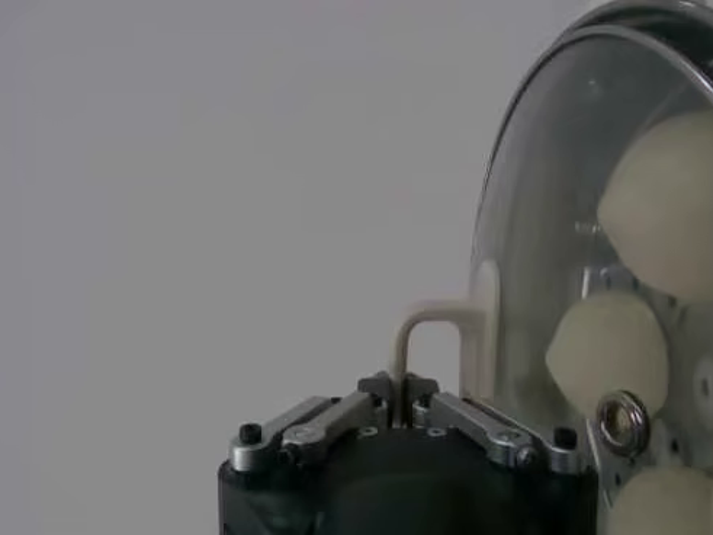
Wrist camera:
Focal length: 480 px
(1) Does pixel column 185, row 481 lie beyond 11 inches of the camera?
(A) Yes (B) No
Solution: A
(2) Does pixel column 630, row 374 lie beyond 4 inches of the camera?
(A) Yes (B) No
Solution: A
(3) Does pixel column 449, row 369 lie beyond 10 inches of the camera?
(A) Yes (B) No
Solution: A
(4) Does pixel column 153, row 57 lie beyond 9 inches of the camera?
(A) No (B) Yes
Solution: B
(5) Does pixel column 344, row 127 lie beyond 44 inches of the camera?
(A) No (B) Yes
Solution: A
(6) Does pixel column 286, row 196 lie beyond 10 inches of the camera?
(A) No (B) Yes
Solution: B
